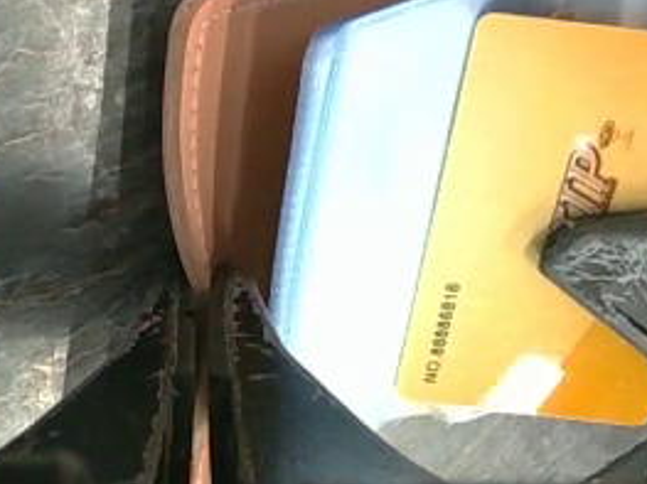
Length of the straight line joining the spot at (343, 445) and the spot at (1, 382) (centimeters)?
7cm
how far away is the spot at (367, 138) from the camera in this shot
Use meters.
0.15m
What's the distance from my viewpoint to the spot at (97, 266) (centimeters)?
14cm
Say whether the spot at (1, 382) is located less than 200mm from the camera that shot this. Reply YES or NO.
YES
